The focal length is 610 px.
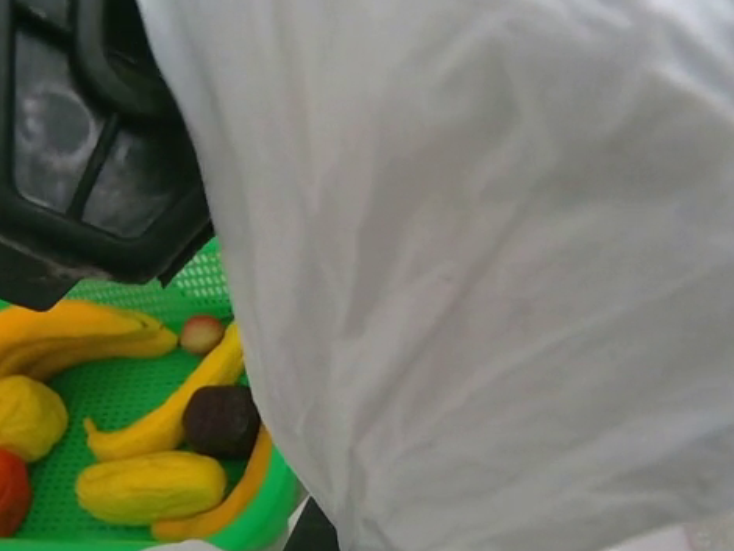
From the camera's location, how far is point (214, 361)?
48.8cm

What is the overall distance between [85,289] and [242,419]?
0.725 ft

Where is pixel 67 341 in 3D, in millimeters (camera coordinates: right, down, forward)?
(-251, 55, 502)

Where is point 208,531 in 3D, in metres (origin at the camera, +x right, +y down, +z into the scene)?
(-0.109, 0.175, 0.410)

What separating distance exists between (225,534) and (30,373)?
0.949 ft

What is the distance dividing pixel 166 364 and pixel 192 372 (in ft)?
0.237

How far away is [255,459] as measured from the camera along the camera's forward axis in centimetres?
42.4

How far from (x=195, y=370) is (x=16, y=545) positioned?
172 millimetres

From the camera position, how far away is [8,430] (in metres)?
0.483

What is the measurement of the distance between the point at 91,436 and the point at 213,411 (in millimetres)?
133

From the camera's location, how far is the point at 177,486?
42.1 centimetres

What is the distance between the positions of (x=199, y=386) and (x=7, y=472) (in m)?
0.169

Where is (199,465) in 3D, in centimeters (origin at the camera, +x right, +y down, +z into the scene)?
(-12.0, 13.6, 42.9)

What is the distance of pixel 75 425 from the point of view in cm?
53.0

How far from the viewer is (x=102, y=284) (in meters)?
0.542

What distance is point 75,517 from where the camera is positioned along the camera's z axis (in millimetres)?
470

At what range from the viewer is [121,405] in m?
0.530

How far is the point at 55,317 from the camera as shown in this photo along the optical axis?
0.484 metres
